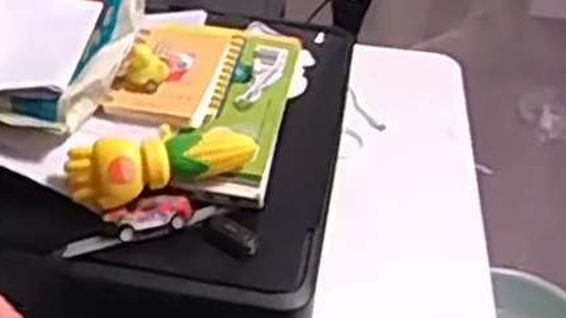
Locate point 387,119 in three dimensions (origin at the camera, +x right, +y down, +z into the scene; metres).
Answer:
(0.119, -0.046, 1.095)

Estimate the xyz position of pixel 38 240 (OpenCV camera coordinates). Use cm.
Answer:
(-17.5, 5.8, 69.1)

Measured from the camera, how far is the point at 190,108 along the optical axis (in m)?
0.757

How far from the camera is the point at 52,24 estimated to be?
83.6 cm

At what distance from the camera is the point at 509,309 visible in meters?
1.697

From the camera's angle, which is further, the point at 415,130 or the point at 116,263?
the point at 415,130

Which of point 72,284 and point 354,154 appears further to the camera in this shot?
point 354,154

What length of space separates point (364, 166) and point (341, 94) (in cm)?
8.7

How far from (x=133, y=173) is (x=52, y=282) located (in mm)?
98

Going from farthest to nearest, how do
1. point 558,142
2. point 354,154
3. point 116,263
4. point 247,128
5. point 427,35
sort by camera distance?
1. point 427,35
2. point 558,142
3. point 354,154
4. point 247,128
5. point 116,263

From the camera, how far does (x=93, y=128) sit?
2.483 ft

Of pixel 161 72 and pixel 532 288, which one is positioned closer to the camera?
pixel 161 72

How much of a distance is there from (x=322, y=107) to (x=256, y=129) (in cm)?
26.5

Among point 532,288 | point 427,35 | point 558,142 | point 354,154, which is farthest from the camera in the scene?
point 427,35

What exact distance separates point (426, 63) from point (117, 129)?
0.514m

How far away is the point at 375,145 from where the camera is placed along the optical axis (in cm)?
107.5

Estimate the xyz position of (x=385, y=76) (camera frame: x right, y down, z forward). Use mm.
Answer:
(123, -99, 1143)

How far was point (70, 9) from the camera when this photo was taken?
0.835 metres

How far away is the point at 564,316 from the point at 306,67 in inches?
42.02

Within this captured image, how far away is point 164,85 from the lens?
2.516 feet

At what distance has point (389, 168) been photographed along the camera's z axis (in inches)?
41.64

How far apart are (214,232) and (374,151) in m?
0.405

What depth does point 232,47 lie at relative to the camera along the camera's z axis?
0.825m
